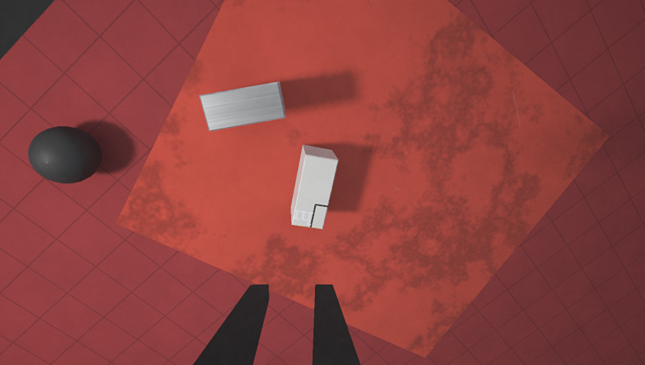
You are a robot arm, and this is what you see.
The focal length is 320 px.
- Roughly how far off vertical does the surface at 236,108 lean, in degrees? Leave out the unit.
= 90
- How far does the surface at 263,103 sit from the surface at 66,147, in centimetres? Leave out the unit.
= 14.5
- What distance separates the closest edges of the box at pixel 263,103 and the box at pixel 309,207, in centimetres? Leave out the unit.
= 3.3
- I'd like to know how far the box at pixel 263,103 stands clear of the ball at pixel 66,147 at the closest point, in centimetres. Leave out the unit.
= 9.6
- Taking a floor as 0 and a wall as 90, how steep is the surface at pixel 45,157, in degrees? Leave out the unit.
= 8
